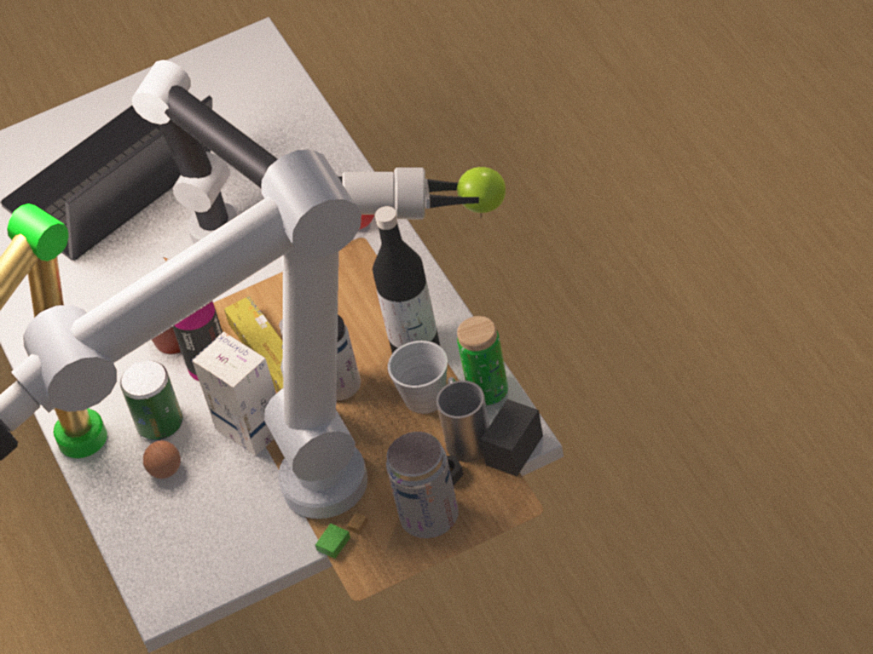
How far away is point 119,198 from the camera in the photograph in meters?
3.832

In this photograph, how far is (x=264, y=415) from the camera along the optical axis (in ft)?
11.237

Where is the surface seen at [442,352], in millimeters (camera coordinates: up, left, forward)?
(-39, -10, 3534)

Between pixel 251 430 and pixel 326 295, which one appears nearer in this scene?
pixel 326 295

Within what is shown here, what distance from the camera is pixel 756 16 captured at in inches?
201.34

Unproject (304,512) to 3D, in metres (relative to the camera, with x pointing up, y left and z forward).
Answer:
(-0.270, 0.192, 3.457)

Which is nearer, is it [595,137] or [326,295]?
[326,295]

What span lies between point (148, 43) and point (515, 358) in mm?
1301

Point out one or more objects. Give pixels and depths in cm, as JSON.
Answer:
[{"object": "jar", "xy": [422, 484], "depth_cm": 331.3}, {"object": "laptop", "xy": [110, 188], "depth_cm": 377.8}]

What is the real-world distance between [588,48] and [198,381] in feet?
5.746

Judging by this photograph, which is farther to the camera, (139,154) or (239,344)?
(139,154)

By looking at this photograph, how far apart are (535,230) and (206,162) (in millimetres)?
1200

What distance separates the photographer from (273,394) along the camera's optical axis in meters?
3.519

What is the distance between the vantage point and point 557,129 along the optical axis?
497.6 centimetres

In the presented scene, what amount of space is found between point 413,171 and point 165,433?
1.797ft

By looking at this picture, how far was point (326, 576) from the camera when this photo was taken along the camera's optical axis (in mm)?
4310

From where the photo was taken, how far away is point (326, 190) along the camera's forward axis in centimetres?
305.0

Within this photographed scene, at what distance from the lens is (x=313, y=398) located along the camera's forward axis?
10.849 ft
